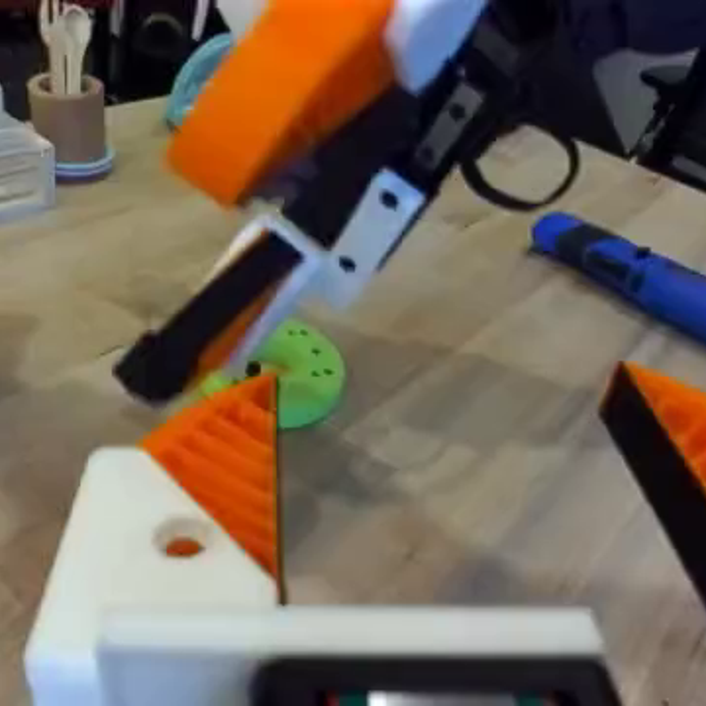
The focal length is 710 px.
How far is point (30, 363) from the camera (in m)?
0.41
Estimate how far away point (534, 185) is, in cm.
76.1
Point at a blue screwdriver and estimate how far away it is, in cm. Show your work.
Location: (683, 297)
Endpoints: (661, 320), (687, 269)
Size in the image = sqrt((687 - 661)**2 + (320 - 269)**2) = 57 px
Actual size ~ 4.3 cm
Depth = focal length * actual size / size in the image = 710 * 4.3 / 57 = 53.6 cm
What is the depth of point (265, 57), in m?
0.15
